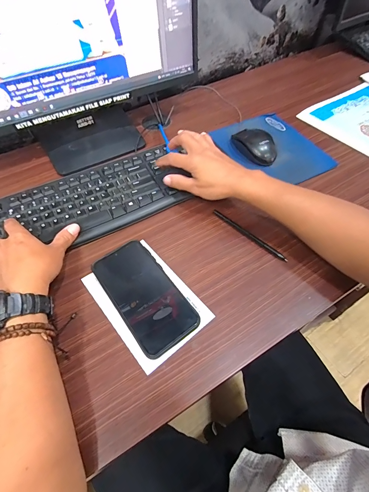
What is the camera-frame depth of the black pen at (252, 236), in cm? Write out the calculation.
Edge pixels: (213, 211), (287, 261)
True size parallel to the image plane ≈ 13.8 cm
Size in pixels = √((287 - 213)² + (261 - 211)²) = 89 px
Focal length ≈ 270 px
Distance = focal length × true size / size in pixels = 270 × 13.8 / 89 = 41.9 cm
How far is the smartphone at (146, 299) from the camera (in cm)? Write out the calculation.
Edge pixels: (114, 251), (176, 344)
True size parallel to the image plane ≈ 15.1 cm
Size in pixels = √((176 - 114)² + (344 - 251)²) = 112 px
Distance = focal length × true size / size in pixels = 270 × 15.1 / 112 = 36.4 cm
